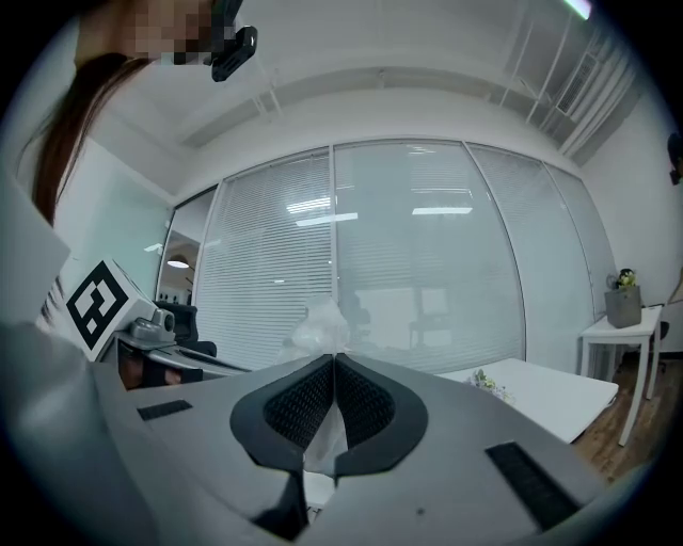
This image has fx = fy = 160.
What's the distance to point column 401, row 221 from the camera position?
82.3 centimeters
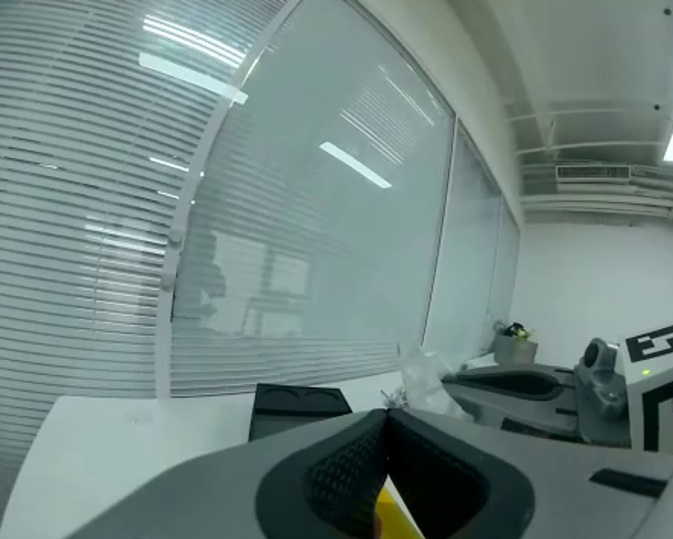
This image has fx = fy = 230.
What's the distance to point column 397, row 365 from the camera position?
95.6 centimeters
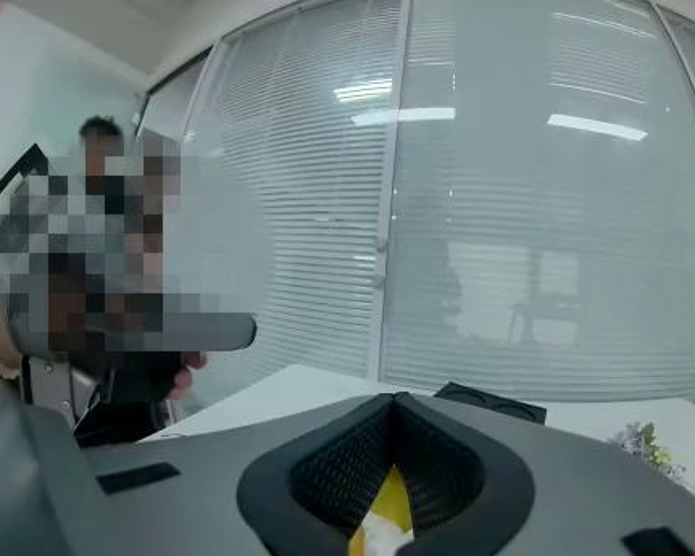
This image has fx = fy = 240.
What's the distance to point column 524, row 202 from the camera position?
46.8 centimeters
